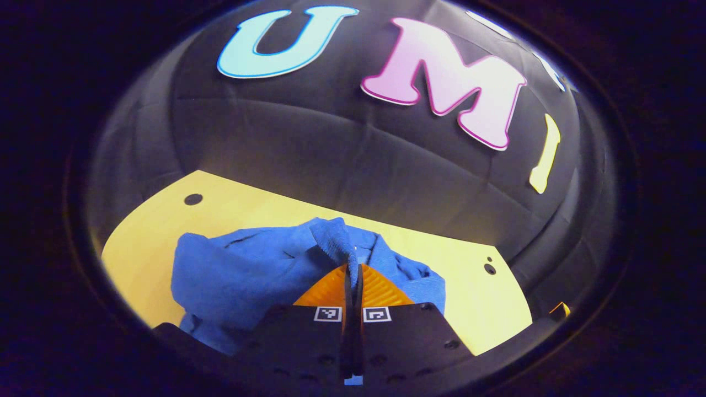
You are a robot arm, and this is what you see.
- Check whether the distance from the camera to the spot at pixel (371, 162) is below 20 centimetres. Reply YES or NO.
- NO.
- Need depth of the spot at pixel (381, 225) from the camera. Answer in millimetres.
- I'd estimate 462 millimetres.
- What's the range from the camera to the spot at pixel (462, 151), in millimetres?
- It's roughly 326 millimetres from the lens.
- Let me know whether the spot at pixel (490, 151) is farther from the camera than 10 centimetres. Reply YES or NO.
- YES.
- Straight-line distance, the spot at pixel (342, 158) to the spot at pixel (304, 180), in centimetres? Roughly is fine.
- 11 centimetres
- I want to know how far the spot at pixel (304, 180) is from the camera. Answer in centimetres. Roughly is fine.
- Around 41 centimetres.
